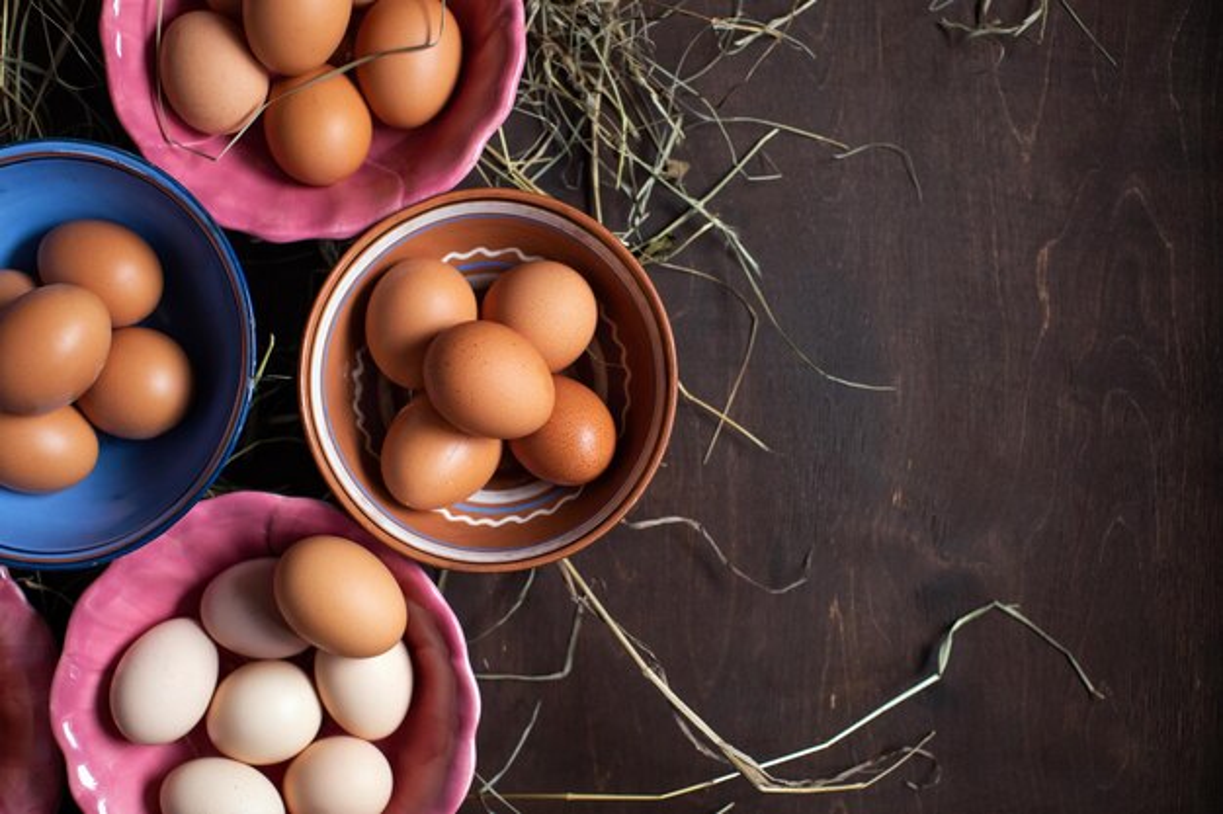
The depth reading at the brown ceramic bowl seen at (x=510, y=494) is 74.0 cm.
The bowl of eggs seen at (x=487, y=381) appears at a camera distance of 67.2 cm.
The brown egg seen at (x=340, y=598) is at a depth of 67.8 cm.
